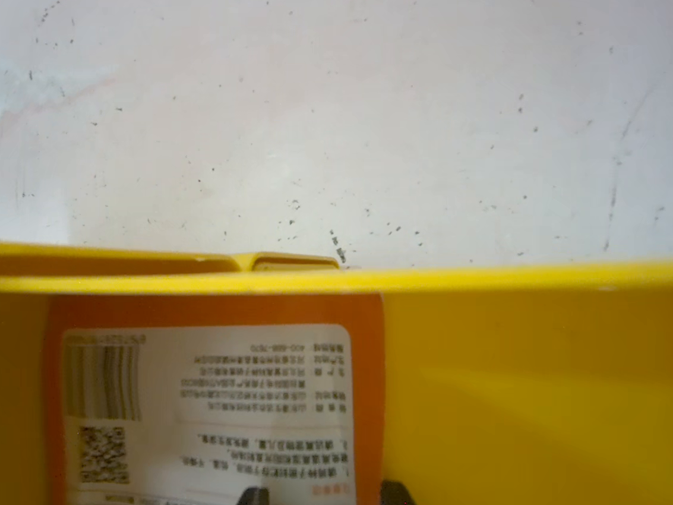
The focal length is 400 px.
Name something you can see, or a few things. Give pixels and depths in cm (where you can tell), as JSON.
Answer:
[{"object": "orange-edged seed bag", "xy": [209, 425], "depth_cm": 9.3}, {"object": "pulled-out drawer", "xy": [617, 425]}]

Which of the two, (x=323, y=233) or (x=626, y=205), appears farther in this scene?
(x=323, y=233)

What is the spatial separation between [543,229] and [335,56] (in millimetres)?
113

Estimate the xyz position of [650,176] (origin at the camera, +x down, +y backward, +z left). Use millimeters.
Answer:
(-23, -142, -106)

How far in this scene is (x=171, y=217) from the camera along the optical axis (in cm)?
22.3

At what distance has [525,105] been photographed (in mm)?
157

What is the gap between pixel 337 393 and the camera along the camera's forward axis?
9.3cm

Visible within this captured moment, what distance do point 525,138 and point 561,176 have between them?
0.019 meters

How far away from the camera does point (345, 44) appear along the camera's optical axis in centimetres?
18.6

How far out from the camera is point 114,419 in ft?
0.309

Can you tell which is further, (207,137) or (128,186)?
(128,186)

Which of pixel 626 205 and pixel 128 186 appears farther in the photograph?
pixel 128 186

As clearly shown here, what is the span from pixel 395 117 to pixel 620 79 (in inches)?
3.10

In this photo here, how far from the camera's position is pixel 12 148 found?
0.924ft

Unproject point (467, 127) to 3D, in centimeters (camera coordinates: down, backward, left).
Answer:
(-4.6, -16.5, -5.1)

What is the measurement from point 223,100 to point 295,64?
4.3 cm

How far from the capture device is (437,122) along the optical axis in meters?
0.169

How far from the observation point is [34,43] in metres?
0.273
